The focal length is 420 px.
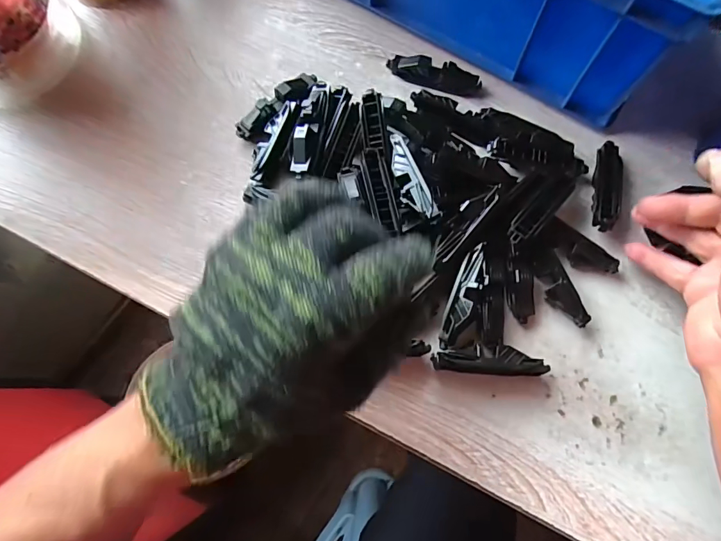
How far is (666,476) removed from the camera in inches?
10.91

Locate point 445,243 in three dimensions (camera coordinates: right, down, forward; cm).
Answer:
(6.2, -2.0, 30.0)

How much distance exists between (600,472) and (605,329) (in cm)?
10.1

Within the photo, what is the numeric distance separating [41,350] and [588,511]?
4.396ft

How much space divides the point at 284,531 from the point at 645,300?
0.895 metres

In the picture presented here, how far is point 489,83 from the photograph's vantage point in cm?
36.4

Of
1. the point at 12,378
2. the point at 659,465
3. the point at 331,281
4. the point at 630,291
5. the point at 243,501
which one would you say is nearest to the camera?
the point at 331,281

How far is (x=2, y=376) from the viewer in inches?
43.88

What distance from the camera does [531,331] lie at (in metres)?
0.307

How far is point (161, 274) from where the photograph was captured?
32.9 centimetres

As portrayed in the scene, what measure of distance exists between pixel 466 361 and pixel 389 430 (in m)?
0.072

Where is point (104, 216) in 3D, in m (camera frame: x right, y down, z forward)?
(-0.196, -0.041, 0.343)

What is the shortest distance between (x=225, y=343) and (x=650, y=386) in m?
0.293

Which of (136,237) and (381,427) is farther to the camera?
(136,237)

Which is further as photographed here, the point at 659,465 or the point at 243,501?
the point at 243,501

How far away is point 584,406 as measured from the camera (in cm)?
29.1

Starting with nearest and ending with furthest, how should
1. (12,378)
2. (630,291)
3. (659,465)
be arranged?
1. (659,465)
2. (630,291)
3. (12,378)

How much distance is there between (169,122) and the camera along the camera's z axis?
0.367 m

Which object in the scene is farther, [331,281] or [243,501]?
[243,501]

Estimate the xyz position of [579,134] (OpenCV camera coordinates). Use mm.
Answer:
(187, -116, 347)

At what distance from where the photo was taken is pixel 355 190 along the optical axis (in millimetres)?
307

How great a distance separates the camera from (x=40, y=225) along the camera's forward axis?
342mm

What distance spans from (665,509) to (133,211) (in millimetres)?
441
